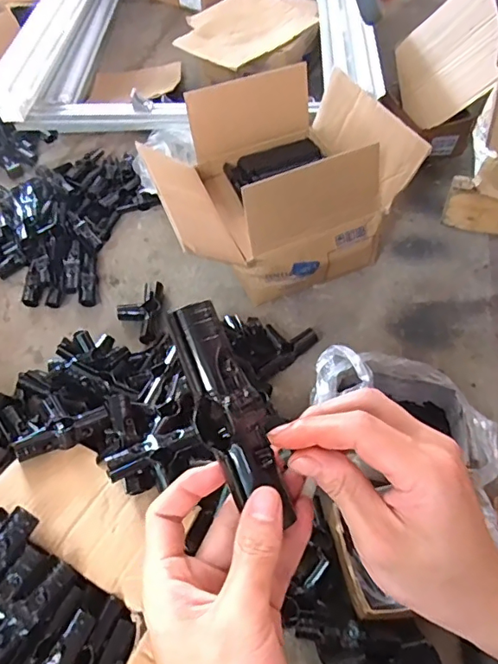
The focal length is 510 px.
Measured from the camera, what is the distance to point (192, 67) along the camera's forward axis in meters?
1.547

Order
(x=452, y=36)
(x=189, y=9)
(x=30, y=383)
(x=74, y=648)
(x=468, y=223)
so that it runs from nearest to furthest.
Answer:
(x=74, y=648), (x=30, y=383), (x=468, y=223), (x=452, y=36), (x=189, y=9)

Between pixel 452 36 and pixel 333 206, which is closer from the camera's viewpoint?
pixel 333 206

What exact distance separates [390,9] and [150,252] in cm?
170.9

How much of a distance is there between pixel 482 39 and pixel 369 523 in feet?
4.153

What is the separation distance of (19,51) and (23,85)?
9.1 cm

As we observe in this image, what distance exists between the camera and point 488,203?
967 millimetres

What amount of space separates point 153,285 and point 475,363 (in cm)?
63.2

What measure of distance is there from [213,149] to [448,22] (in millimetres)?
664

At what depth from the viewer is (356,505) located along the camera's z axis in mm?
260

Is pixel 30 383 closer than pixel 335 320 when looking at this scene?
Yes

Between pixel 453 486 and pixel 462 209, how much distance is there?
883mm

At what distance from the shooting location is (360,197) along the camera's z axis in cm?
93.4

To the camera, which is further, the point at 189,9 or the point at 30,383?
the point at 189,9

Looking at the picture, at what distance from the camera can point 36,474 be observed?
682 mm

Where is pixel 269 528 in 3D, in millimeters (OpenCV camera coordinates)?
(10, 97, 249)

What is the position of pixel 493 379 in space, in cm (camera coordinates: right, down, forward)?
(43.5, 8.5, 90.4)

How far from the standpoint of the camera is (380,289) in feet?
3.390

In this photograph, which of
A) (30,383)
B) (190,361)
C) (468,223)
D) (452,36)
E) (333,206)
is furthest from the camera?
(452,36)

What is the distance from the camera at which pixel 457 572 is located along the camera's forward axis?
0.793 feet

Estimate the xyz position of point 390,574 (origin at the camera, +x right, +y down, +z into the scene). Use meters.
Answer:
(0.070, 0.121, 0.253)

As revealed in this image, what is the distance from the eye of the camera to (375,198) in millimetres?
956

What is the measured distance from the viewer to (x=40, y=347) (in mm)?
989
